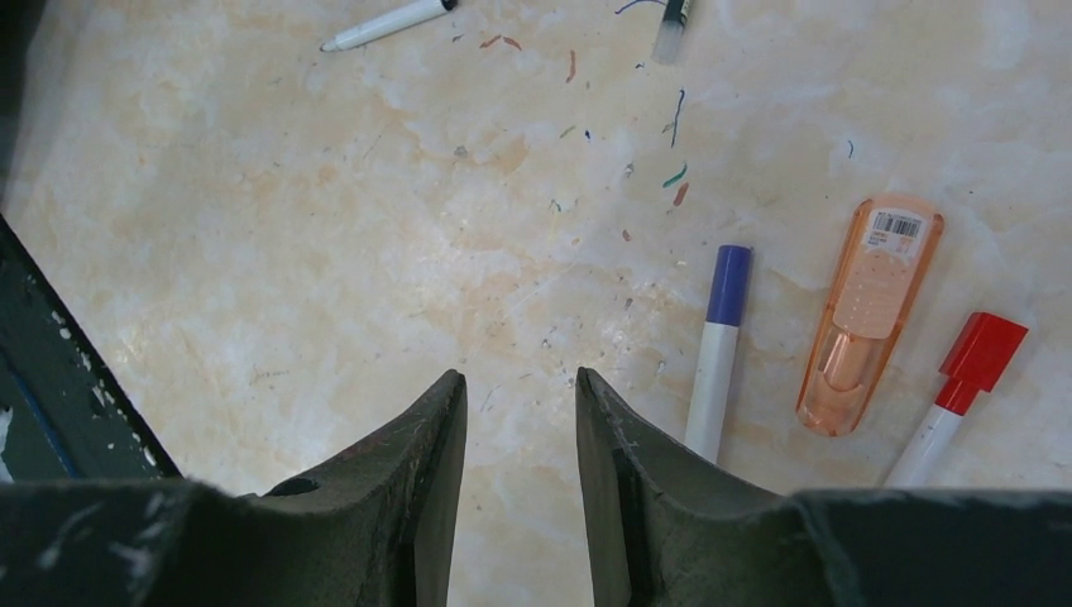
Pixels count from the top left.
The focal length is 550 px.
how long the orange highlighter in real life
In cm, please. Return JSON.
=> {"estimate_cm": 9}
